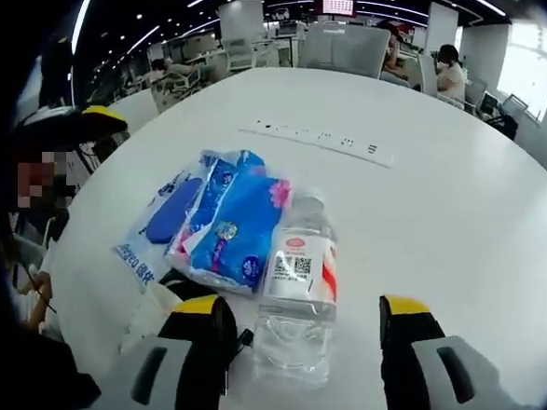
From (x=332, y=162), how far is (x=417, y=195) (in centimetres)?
13.7

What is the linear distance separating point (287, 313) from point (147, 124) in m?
0.747

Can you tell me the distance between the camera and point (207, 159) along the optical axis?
0.299m

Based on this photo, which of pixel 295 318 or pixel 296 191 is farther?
pixel 296 191

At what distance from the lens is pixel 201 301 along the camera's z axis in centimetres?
9.2

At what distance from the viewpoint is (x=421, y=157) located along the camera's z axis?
0.901 feet

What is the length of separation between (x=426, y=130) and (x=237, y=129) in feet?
1.419

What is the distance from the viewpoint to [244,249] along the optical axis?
0.180m

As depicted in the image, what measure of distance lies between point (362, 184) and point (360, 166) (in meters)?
0.038

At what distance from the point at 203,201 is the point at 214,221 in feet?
0.203

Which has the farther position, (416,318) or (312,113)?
(312,113)

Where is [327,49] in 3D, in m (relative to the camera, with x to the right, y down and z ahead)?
(0.243, -0.796, 0.748)

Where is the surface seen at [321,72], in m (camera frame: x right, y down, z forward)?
(0.186, -0.566, 0.682)

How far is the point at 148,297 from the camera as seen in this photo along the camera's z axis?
0.361 feet

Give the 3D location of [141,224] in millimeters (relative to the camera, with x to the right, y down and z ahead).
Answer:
(-204, 27, 252)

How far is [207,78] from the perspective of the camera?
3.217 m

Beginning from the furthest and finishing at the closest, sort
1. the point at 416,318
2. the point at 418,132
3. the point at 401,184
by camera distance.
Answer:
the point at 418,132
the point at 401,184
the point at 416,318

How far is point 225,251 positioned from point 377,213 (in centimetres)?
17.8

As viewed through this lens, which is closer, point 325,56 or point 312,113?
point 312,113

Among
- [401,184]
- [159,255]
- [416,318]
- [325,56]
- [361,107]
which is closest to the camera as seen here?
[416,318]

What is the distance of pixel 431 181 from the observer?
237mm

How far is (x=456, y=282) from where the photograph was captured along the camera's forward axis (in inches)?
5.46

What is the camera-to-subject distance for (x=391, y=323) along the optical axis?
2.43 inches
